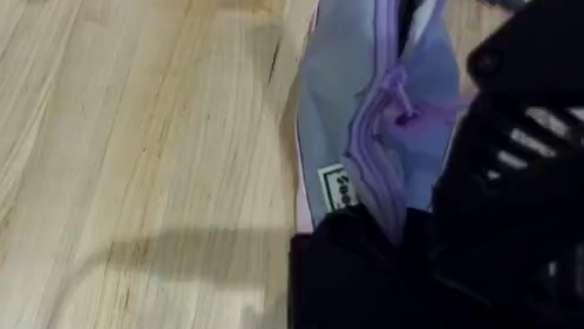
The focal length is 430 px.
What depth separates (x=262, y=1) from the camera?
30.1cm

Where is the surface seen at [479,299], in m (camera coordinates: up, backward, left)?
(-0.037, -0.116, -0.051)

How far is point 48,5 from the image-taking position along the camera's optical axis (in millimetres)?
292

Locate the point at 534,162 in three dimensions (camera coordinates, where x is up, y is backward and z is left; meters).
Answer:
(0.000, -0.131, -0.073)

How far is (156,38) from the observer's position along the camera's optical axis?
28.9 centimetres

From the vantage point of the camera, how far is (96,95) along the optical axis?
0.276m

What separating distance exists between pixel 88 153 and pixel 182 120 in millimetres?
62

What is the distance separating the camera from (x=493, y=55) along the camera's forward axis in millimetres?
141

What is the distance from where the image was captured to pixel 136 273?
0.247 metres

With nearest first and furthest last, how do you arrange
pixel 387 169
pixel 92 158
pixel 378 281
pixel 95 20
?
pixel 378 281
pixel 387 169
pixel 92 158
pixel 95 20

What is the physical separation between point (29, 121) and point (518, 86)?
0.894ft

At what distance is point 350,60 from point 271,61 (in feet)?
0.436

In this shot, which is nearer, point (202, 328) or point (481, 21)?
point (202, 328)

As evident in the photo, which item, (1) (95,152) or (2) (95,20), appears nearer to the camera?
(1) (95,152)

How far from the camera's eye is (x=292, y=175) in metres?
0.268

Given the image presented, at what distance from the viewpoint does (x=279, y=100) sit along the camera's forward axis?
281mm

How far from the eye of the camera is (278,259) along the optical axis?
254mm

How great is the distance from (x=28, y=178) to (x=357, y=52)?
8.54 inches

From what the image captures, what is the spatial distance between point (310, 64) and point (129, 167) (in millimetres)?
141

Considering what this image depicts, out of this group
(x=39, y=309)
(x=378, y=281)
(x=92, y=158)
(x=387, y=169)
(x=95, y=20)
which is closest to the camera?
(x=378, y=281)

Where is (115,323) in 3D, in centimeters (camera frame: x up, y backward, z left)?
(-9.1, -23.9, 10.2)

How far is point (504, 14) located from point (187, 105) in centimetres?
22.9

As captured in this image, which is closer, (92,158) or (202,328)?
(202,328)
